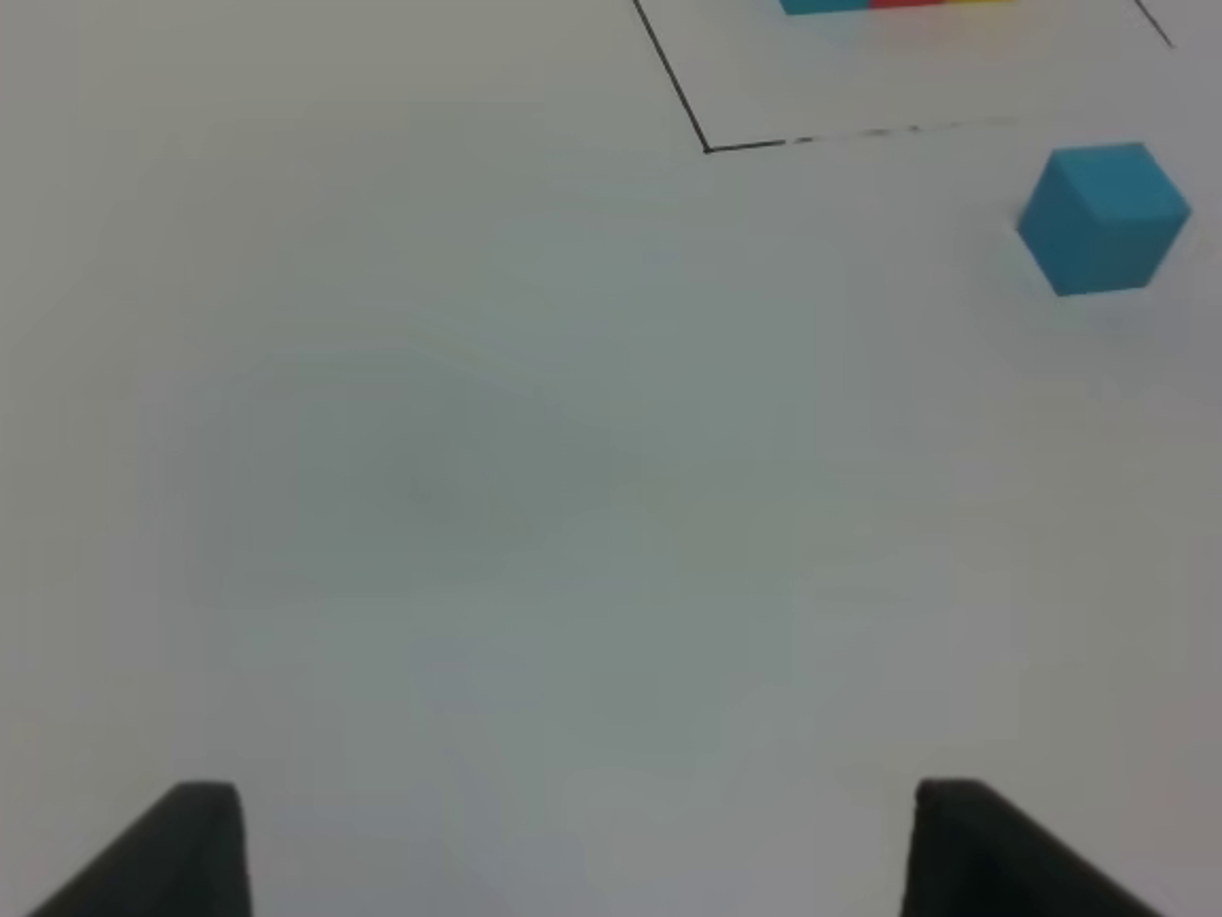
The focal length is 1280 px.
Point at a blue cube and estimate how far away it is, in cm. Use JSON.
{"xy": [1104, 217], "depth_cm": 48.8}
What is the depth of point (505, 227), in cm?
51.5
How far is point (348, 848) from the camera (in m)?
0.361
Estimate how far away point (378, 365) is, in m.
0.467
